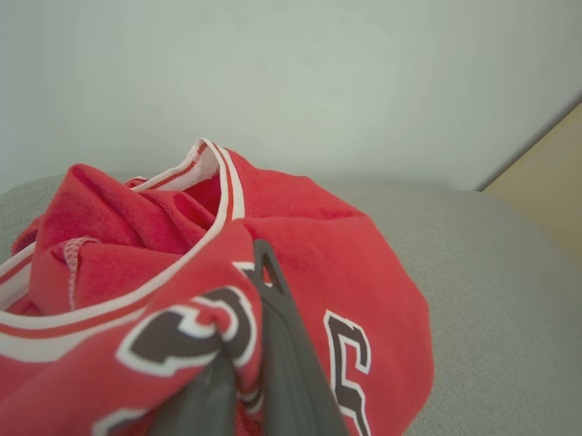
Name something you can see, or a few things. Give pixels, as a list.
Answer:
- red jersey (309, 242)

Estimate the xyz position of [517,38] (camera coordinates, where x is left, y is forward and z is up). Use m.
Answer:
(-0.351, 0.497, 0.279)

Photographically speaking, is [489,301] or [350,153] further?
[350,153]

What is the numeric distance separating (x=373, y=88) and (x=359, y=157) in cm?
13.3

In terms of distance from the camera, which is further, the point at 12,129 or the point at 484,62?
the point at 484,62

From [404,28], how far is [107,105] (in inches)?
15.52

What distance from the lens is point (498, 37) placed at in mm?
483

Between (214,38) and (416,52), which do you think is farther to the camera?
(416,52)

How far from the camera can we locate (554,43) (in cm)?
53.2

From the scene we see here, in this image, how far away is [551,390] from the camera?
279 mm

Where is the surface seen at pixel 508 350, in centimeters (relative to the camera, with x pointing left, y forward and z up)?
(-21.8, 30.2, -13.3)

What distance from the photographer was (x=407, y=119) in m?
0.551

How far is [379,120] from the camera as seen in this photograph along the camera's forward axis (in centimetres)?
52.9

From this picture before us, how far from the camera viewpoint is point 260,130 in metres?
0.458

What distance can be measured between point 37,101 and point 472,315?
1.750 ft

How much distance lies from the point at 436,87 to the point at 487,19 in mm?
104

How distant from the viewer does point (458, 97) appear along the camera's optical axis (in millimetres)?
555

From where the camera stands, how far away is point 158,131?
39.8 cm
